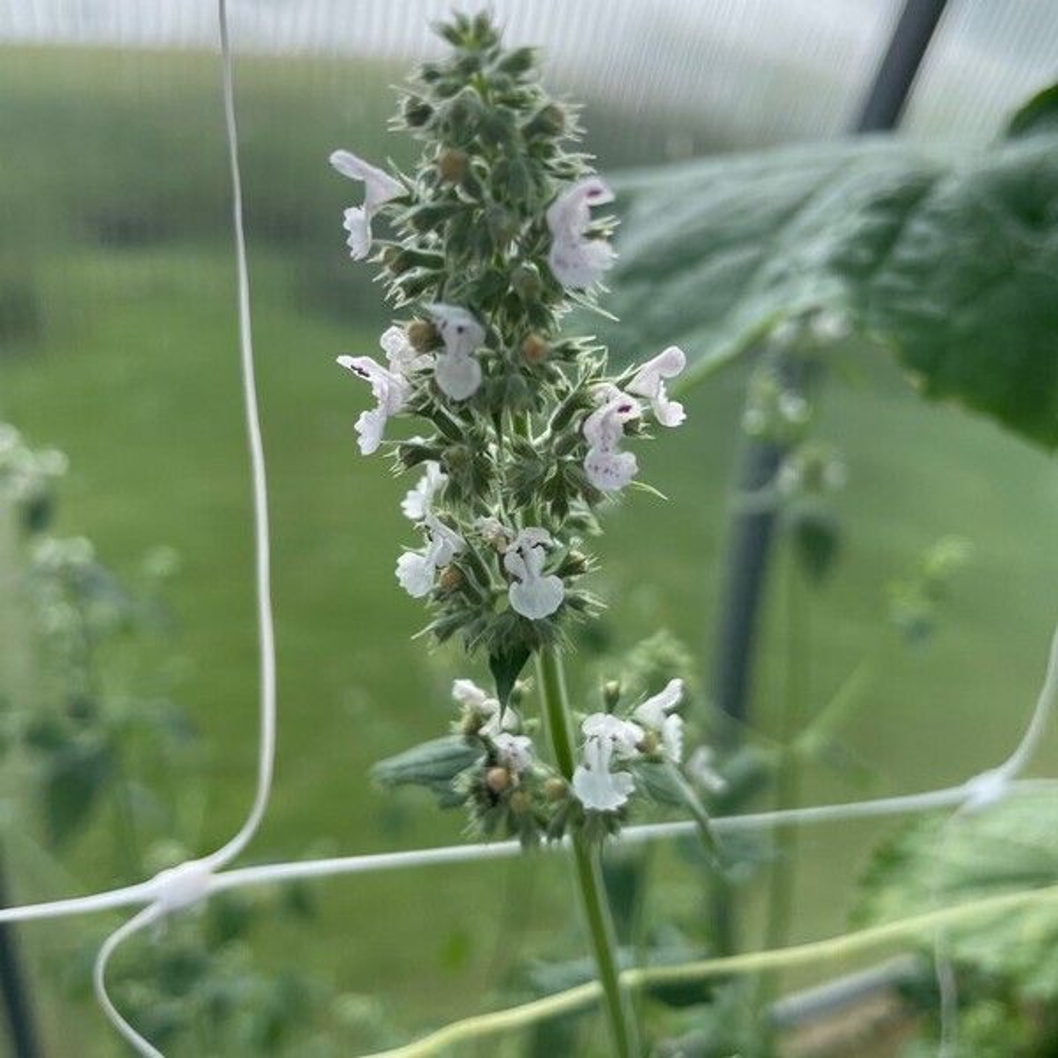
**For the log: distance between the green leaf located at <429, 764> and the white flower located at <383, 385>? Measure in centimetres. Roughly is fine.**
5 cm

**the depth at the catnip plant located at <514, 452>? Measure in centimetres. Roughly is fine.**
20 cm

